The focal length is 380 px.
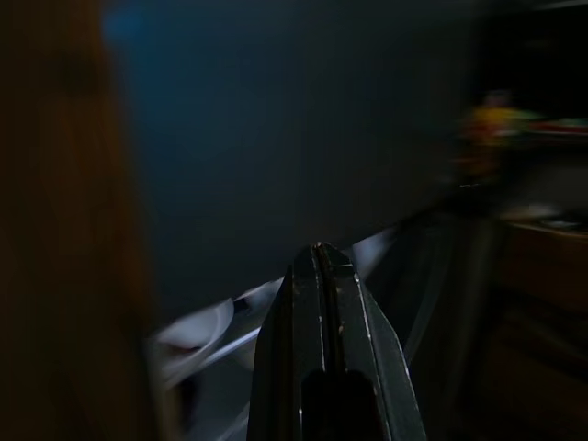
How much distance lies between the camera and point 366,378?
6.4 cm

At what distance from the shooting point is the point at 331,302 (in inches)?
3.05

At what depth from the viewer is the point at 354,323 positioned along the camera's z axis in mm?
73

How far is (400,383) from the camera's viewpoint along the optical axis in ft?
0.22

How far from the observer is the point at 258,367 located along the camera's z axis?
0.07 metres

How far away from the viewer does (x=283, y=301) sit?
0.08 m

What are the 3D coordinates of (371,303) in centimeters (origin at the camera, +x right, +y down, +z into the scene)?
(1.6, 1.8, 8.1)

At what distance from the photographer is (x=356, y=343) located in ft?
0.23

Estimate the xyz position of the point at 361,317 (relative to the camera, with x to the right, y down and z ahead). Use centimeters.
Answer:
(1.3, 2.0, 7.5)

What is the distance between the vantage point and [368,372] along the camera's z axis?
0.07 meters

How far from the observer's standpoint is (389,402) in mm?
63

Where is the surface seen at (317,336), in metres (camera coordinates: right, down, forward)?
(0.004, 0.023, 0.071)
